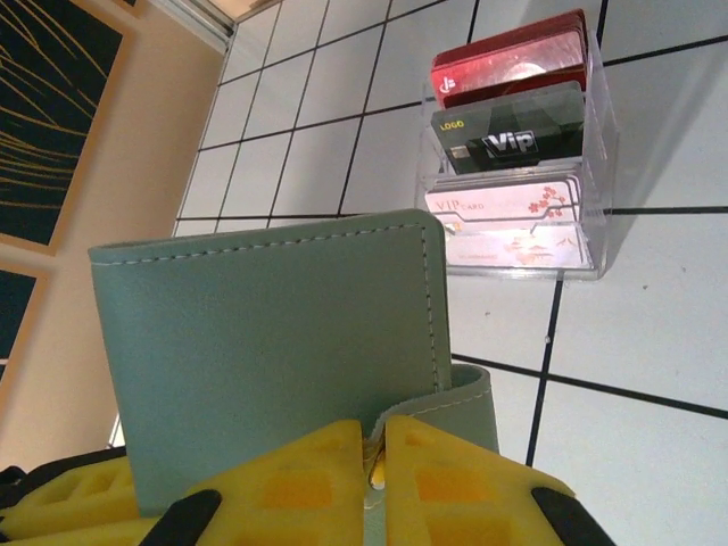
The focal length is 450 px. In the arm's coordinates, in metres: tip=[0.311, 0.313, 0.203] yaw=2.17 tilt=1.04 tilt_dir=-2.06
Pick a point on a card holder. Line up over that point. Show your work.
Card holder: at (274, 342)
Spot straight below the gripper: (600, 455)
Offset right in the image ≈ -0.007 m
Offset up in the image ≈ 0.018 m
Image right, in the arm's axes = (cos(yaw), sin(yaw)) = (cos(2.17), sin(2.17)) = (-0.564, 0.826)
Image up, in the arm's axes = (-sin(yaw), cos(yaw)) = (-0.826, -0.564)
Move = offset right × image right + offset up × image up = -0.007 × (-0.564, 0.826) + 0.018 × (-0.826, -0.564) = (-0.011, -0.016) m
New position = tip + move = (0.311, 0.313) + (-0.011, -0.016) = (0.300, 0.297) m
Length of the move = √((-0.011)² + (-0.016)²) = 0.019 m
Lined up to begin with (within 0.02 m)? 0.019 < 0.02, so yes
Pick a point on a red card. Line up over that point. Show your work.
Red card: at (512, 68)
Spot straight below the gripper: (600, 455)
Offset right in the image ≈ 0.014 m, ignoring height (the point only appears left of the landing spot because of the viewpoint)
Offset up in the image ≈ 0.194 m
Image right, in the arm's axes = (cos(yaw), sin(yaw)) = (cos(2.17), sin(2.17)) = (-0.564, 0.826)
Image up, in the arm's axes = (-sin(yaw), cos(yaw)) = (-0.826, -0.564)
Move = offset right × image right + offset up × image up = 0.014 × (-0.564, 0.826) + 0.194 × (-0.826, -0.564) = (-0.168, -0.098) m
New position = tip + move = (0.311, 0.313) + (-0.168, -0.098) = (0.143, 0.215) m
Length of the move = √((-0.168)² + (-0.098)²) = 0.194 m
Lined up to begin with (within 0.02 m)? 0.194 ≥ 0.02, so no
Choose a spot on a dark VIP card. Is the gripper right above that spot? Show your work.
Dark VIP card: at (512, 137)
Spot straight below the gripper: (600, 455)
Offset right in the image ≈ 0.001 m
Offset up in the image ≈ 0.169 m
Image right, in the arm's axes = (cos(yaw), sin(yaw)) = (cos(2.17), sin(2.17)) = (-0.564, 0.826)
Image up, in the arm's axes = (-sin(yaw), cos(yaw)) = (-0.826, -0.564)
Move = offset right × image right + offset up × image up = 0.001 × (-0.564, 0.826) + 0.169 × (-0.826, -0.564) = (-0.140, -0.094) m
New position = tip + move = (0.311, 0.313) + (-0.140, -0.094) = (0.171, 0.219) m
Length of the move = √((-0.140)² + (-0.094)²) = 0.169 m
Lined up (within 0.02 m)? 0.169 ≥ 0.02, so no
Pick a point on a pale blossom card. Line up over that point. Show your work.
Pale blossom card: at (501, 217)
Spot straight below the gripper: (600, 455)
Offset right in the image ≈ -0.018 m
Offset up in the image ≈ 0.128 m
Image right, in the arm's axes = (cos(yaw), sin(yaw)) = (cos(2.17), sin(2.17)) = (-0.564, 0.826)
Image up, in the arm's axes = (-sin(yaw), cos(yaw)) = (-0.826, -0.564)
Move = offset right × image right + offset up × image up = -0.018 × (-0.564, 0.826) + 0.128 × (-0.826, -0.564) = (-0.096, -0.087) m
New position = tip + move = (0.311, 0.313) + (-0.096, -0.087) = (0.215, 0.226) m
Length of the move = √((-0.096)² + (-0.087)²) = 0.130 m
Lined up to begin with (within 0.02 m)? 0.130 ≥ 0.02, so no
